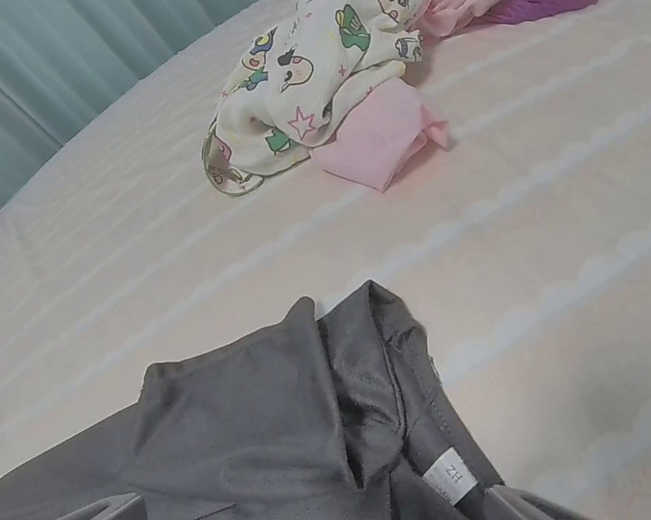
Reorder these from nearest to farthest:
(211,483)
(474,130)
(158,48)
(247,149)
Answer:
(211,483) < (474,130) < (247,149) < (158,48)

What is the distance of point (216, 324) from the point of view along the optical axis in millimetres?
264

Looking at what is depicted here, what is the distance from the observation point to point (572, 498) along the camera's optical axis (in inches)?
4.69

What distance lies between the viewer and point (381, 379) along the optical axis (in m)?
0.179

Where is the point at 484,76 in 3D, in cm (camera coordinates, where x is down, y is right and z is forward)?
(-17.3, 14.7, 32.0)

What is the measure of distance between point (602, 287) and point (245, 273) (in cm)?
23.7

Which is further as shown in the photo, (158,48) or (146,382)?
(158,48)

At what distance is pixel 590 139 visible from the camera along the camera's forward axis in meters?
0.229

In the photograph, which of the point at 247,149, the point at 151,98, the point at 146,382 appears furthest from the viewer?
the point at 151,98

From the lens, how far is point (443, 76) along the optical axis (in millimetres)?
344

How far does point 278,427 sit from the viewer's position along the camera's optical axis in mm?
177

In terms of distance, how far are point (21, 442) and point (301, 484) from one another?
346 millimetres

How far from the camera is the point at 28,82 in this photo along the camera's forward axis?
1.141 m

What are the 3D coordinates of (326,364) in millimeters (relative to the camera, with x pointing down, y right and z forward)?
(53, 1, 186)

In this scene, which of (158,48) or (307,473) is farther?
(158,48)

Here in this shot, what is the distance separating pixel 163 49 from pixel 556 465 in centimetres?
162.5

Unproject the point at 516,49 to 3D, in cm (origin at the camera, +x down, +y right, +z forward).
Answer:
(-21.3, 18.9, 32.9)

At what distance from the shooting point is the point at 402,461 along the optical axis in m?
0.150

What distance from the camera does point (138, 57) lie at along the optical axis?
4.126 feet

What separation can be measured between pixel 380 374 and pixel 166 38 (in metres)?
1.539

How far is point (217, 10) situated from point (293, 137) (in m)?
1.333

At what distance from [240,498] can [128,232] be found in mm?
362

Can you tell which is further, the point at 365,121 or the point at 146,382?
the point at 365,121
